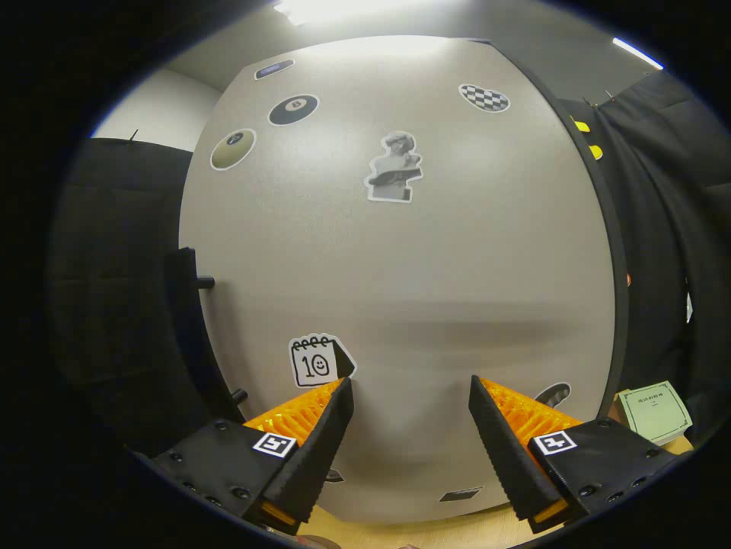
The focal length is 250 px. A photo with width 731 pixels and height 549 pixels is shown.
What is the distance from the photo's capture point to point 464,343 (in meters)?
0.143

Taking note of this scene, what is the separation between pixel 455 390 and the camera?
0.463 ft

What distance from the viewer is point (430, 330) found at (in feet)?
0.478

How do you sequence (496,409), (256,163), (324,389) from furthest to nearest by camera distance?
(256,163) > (324,389) > (496,409)

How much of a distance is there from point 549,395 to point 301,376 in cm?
19.4

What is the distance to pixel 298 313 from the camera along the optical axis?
15.3 cm

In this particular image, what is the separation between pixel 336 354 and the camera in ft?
0.490

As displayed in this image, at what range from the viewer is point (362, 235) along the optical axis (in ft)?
0.505

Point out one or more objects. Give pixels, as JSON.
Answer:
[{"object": "top box", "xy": [652, 412]}, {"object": "door handle", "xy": [183, 321]}]

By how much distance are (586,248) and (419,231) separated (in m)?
0.148

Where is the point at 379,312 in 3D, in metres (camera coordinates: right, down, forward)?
(0.008, 0.026, 0.149)

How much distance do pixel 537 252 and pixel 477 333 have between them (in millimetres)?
81

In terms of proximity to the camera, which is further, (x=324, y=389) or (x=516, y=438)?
(x=324, y=389)

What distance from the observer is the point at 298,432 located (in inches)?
3.20

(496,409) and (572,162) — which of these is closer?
(496,409)

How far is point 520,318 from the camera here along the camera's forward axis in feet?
0.464

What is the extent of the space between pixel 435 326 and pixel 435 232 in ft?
0.224

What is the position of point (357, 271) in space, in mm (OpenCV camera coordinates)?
(-5, -2, 152)
